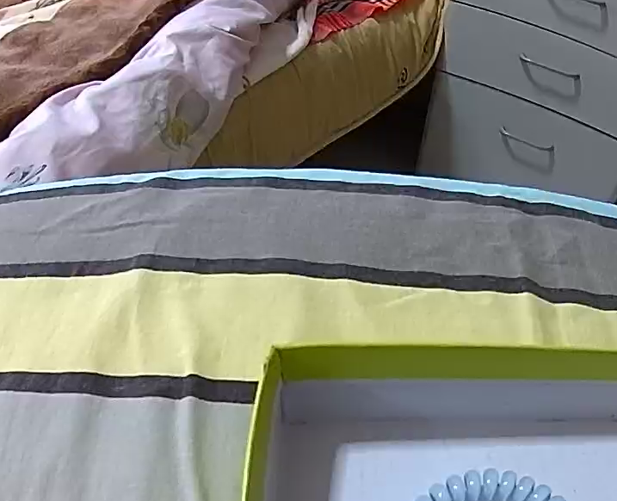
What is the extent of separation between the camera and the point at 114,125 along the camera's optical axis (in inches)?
16.11

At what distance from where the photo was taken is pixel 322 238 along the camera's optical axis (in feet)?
0.655

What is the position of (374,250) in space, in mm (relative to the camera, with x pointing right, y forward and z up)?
(24, 195, 0)

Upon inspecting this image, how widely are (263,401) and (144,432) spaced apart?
0.050 metres

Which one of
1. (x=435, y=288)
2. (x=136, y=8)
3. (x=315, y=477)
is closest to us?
(x=315, y=477)

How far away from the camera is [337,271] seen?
0.187 meters

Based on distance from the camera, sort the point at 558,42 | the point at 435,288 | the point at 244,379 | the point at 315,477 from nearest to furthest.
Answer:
the point at 315,477 → the point at 244,379 → the point at 435,288 → the point at 558,42

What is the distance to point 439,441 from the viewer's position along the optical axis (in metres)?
0.135

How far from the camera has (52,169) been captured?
1.213 feet

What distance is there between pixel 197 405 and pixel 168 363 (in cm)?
1.9

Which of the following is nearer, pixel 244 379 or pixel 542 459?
pixel 542 459

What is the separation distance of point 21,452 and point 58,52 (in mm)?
556

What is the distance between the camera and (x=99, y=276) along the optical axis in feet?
0.618

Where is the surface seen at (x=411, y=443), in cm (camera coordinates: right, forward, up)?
(2.8, 13.5, -5.2)

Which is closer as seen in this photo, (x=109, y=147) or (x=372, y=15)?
(x=109, y=147)

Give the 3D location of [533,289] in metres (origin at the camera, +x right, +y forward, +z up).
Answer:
(0.082, 0.182, -0.012)

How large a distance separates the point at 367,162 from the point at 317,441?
94.4cm

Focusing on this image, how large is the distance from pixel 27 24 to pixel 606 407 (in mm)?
846

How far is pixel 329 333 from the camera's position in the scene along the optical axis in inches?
6.55

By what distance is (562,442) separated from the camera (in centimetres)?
13.3

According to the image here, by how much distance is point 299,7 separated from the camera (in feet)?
2.333

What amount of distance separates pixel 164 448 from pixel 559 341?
0.133 meters
